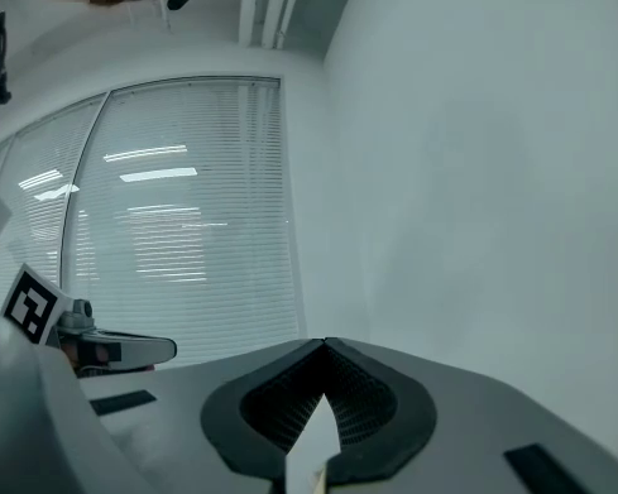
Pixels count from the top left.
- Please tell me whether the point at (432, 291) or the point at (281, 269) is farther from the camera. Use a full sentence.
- Of the point at (432, 291) and the point at (281, 269), the camera is farther from the point at (281, 269).
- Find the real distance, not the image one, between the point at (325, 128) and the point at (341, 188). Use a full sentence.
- The real-world distance between the point at (325, 128) and the point at (341, 188) is approximately 37.4 cm.
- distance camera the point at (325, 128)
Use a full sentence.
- The camera depth at the point at (325, 128) is 93.2 cm.
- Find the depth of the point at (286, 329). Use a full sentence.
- The point at (286, 329) sits 73.1 cm from the camera.
